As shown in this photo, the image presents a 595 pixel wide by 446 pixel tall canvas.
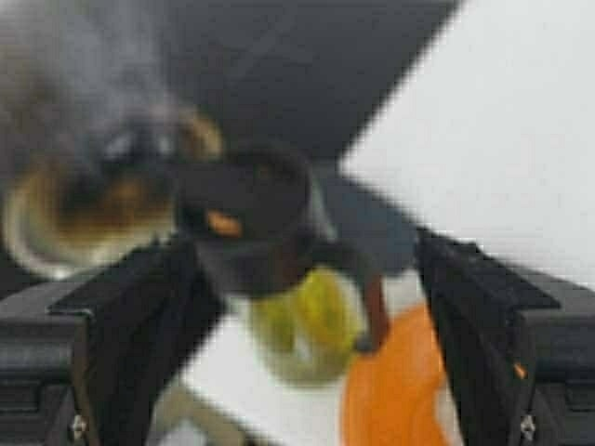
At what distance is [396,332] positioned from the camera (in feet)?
1.24

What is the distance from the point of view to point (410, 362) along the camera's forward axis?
36.9 cm

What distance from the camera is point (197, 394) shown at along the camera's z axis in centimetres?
38.6

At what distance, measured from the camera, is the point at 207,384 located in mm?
390

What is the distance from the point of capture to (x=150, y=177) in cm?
50.5

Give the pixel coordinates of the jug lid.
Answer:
(245, 214)
